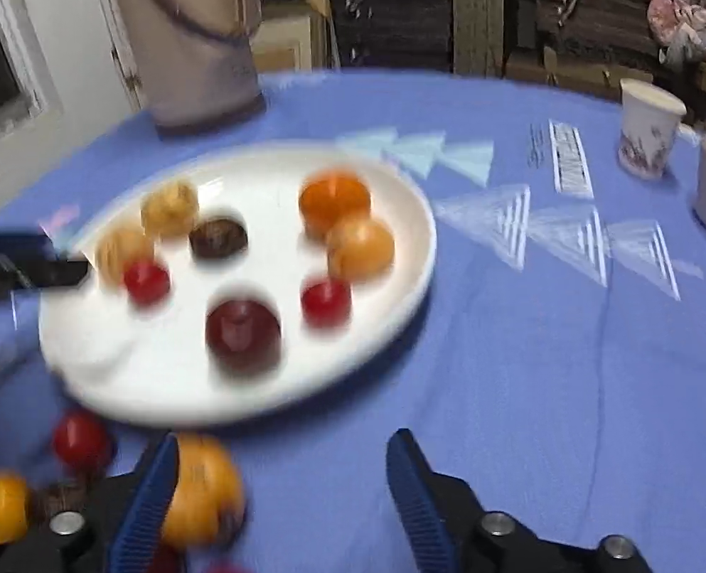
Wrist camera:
1. which one is more distant the spot at pixel x=48, y=103 or the loose fruit at x=202, y=495
The spot at pixel x=48, y=103 lies farther out.
2. which one is more distant the spot at pixel x=642, y=274 or the spot at pixel x=389, y=42
The spot at pixel x=389, y=42 lies farther out.
3. which one is more distant the spot at pixel x=419, y=404 or the spot at pixel x=49, y=163
The spot at pixel x=49, y=163 lies farther out.
4. which one is more distant the spot at pixel x=66, y=67 or the spot at pixel x=375, y=465
The spot at pixel x=66, y=67 lies farther out.
5. Tell me how far it is between the spot at pixel x=419, y=404 and the loose fruit at x=202, y=495.
About 10.9 cm, straight-line.
6. Measure how far the spot at pixel x=389, y=42 and the spot at pixel x=66, y=67 are from each other.
Roughly 109.2 cm in a straight line.
7. how far apart the spot at pixel x=642, y=274 and the spot at pixel x=48, y=103
About 165.7 cm apart.
